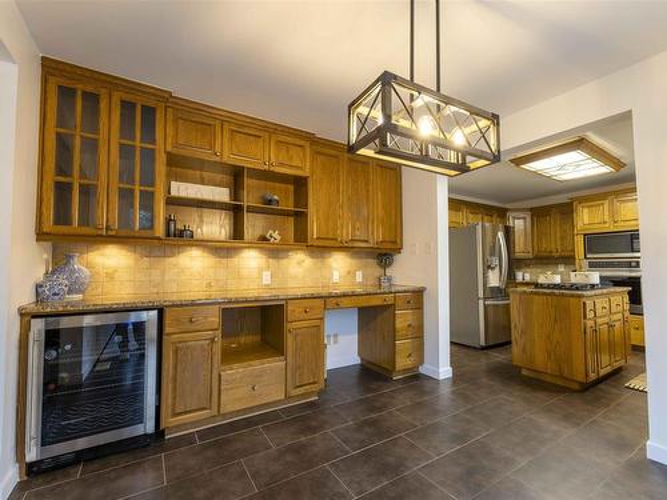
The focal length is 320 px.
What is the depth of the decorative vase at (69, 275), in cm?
221.7
